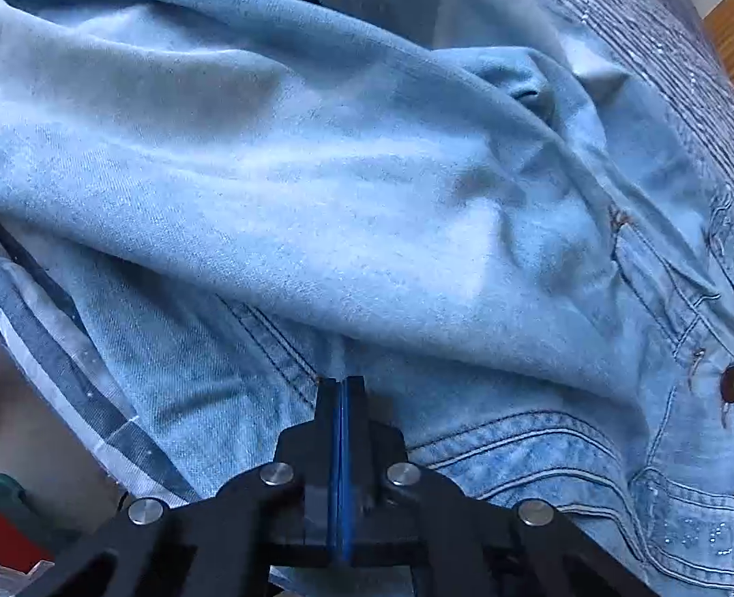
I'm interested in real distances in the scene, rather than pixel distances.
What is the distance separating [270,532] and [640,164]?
10.35 inches

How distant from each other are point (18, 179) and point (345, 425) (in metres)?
0.116

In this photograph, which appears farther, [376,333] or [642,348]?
[642,348]

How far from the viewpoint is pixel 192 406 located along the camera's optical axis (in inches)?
3.95

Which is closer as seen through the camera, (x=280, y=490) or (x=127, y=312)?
(x=280, y=490)

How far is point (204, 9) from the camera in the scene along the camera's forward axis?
131 millimetres

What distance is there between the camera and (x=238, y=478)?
7.7cm

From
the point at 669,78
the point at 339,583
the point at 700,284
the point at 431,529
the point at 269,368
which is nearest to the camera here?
the point at 431,529

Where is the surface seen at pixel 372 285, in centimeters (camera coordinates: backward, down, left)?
(-11.1, -0.3, -0.1)

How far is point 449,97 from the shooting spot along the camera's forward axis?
0.153m

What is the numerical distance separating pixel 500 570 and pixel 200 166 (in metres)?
0.131

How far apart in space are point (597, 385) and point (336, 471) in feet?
0.347

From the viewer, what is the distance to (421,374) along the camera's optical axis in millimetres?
121

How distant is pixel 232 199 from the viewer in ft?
0.370

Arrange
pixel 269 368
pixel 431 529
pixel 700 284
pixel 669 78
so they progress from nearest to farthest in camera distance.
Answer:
pixel 431 529
pixel 269 368
pixel 700 284
pixel 669 78

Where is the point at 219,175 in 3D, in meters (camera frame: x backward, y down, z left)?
(-0.119, -0.037, 0.045)

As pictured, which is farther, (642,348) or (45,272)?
(642,348)

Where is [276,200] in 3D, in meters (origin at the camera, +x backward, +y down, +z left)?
(-0.119, -0.029, 0.026)

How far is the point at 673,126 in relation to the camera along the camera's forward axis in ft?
0.718

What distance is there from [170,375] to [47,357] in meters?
0.039

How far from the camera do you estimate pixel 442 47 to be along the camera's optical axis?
0.195 meters

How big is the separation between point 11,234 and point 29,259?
0.54 inches

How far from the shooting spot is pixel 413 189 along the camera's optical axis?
13.5 cm
